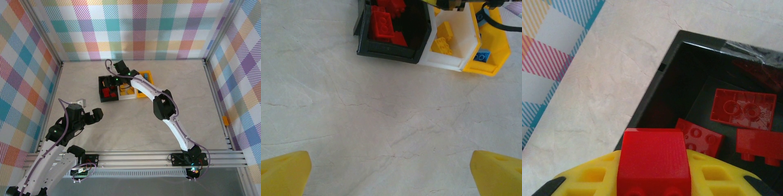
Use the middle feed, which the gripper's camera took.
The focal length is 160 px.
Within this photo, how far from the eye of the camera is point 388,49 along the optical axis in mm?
277

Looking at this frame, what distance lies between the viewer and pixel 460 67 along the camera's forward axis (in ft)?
1.16

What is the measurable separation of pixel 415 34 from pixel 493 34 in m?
0.25

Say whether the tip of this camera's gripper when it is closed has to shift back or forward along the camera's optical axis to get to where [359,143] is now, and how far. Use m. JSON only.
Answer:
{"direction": "forward", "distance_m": 0.163}

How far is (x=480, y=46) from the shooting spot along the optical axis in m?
0.33

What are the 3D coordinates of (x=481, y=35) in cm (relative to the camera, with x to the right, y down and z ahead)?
(25.6, -17.3, 44.0)

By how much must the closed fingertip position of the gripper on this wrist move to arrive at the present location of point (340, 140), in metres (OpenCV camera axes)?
(-0.076, 0.029, 0.152)

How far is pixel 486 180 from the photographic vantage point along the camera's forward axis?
79 mm

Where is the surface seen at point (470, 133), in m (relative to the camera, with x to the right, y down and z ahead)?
(0.188, 0.082, 0.366)

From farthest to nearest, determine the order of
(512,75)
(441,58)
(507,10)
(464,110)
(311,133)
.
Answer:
(507,10) → (512,75) → (464,110) → (441,58) → (311,133)

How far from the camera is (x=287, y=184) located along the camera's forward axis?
0.242 ft

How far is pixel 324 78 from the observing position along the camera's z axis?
0.26 m

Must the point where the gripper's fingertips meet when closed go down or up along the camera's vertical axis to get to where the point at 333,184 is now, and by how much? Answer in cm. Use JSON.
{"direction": "down", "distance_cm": 8.7}

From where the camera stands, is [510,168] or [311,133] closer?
[510,168]

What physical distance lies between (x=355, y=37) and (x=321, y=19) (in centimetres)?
6.4

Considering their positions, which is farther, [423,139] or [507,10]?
[507,10]

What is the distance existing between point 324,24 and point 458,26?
0.29 meters

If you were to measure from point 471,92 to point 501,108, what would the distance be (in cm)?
11.8

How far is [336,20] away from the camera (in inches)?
11.46

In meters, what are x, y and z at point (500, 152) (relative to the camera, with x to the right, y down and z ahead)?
(0.276, 0.133, 0.394)

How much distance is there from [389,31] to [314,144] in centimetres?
21.9

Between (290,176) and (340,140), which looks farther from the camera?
(340,140)

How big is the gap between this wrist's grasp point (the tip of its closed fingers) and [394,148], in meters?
0.19

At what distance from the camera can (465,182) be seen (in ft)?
1.07

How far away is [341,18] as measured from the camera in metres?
0.30

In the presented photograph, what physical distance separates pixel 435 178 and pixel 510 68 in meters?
0.45

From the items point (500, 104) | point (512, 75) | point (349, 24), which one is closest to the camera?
point (349, 24)
